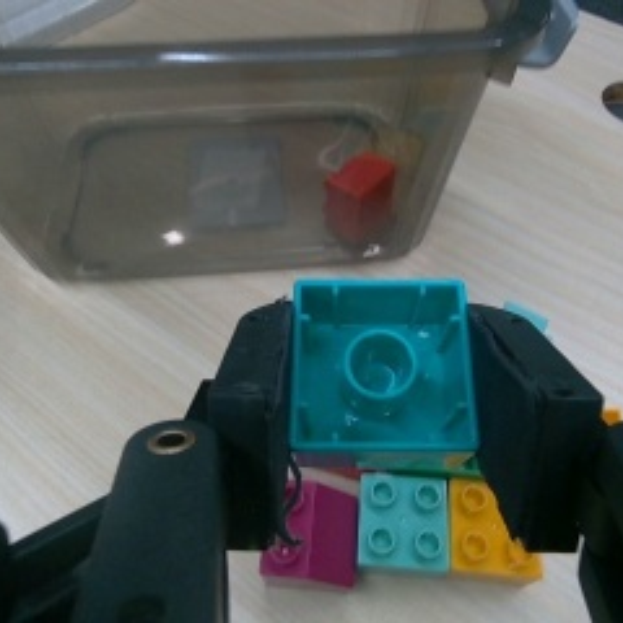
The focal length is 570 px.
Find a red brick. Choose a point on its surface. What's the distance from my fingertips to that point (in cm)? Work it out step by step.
Where the fingertips would meet: at (375, 343), depth: about 11.2 cm
Red brick: at (362, 195), depth: about 23.6 cm
Forward = object depth - fingertip depth = 23.6 - 11.2 = 12.4 cm
Right of the fingertips: about 0.4 cm
Down from the fingertips: about -5.4 cm
Straight-line distance = sqrt(forward^2 + right^2 + down^2) = sqrt(12.4^2 + 0.4^2 + (-5.4)^2) = 13.5 cm
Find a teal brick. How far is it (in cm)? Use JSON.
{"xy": [380, 364], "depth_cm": 9.4}
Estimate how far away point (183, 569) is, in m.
0.048
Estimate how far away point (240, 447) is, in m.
0.071
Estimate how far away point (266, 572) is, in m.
0.180
